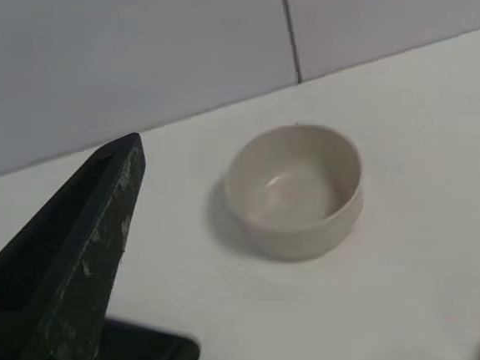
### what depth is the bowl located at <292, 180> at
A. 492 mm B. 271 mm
A

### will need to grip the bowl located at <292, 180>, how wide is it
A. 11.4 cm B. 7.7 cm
A

